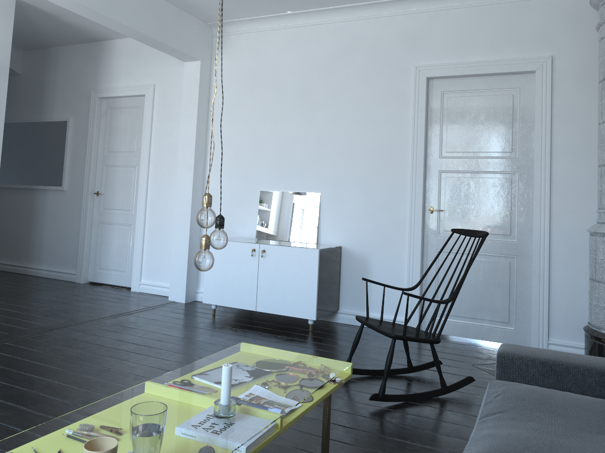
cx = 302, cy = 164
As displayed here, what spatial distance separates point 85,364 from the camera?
11.2ft

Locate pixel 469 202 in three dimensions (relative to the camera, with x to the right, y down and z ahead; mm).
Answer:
(1487, 334, 4635)

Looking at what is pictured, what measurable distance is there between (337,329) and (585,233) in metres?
2.24

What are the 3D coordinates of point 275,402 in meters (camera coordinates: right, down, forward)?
(-0.44, 3.79, 8.27)

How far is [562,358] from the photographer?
2.34 metres

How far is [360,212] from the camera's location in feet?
16.4

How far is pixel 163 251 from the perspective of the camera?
6.00m

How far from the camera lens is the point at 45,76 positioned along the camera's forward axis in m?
7.15

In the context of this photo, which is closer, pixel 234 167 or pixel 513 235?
pixel 513 235

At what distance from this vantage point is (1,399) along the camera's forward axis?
279 centimetres

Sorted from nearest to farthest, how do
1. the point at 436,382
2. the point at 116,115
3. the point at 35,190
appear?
the point at 436,382
the point at 116,115
the point at 35,190

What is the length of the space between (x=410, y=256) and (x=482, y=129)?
1315 mm

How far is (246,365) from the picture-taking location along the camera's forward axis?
7.26 m

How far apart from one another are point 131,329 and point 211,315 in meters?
0.87

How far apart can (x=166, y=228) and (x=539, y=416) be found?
4761 millimetres

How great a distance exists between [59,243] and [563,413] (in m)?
6.33

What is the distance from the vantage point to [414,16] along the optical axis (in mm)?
4955

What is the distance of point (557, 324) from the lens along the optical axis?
4205 mm

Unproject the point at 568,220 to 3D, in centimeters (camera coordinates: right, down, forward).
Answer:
(216, 46, 424)

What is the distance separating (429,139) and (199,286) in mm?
2949

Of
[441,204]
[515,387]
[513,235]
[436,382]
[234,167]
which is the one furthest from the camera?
[234,167]

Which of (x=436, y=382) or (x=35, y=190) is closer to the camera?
(x=436, y=382)
